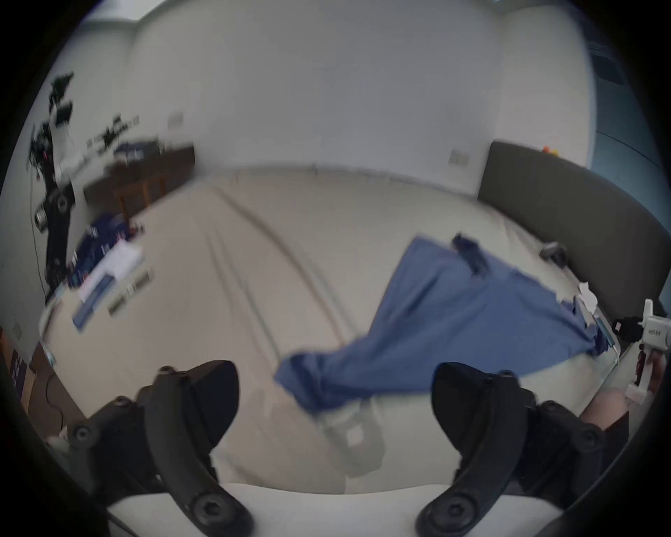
- What's the straight distance from the spot at (x=474, y=198) over to the spot at (x=232, y=347) in inches? A rough figure will do. Leave out the unit.
= 66
- Along the viewing direction, how far away is the spot at (x=244, y=119) in inches? A rough figure will do. Leave out the unit.
= 39
- Estimate the distance between the camera and the spot at (x=474, y=198). (Unit: inches) A rough figure will do. Leave out the unit.
= 48
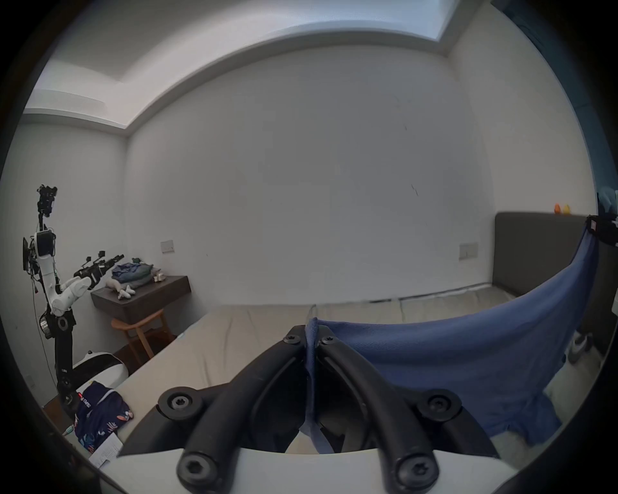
- What's the straight distance from the spot at (x=169, y=278) over to the spot at (x=400, y=205) in inches? A rough figure will do. Leave out the unit.
= 65
- Along the viewing direction, how far away is the spot at (x=200, y=225) in inches? A rough figure will do. Leave out the unit.
= 44
- Estimate the distance between the camera and the spot at (x=313, y=196). (Unit: inches) A rough figure will do. Leave out the unit.
= 38
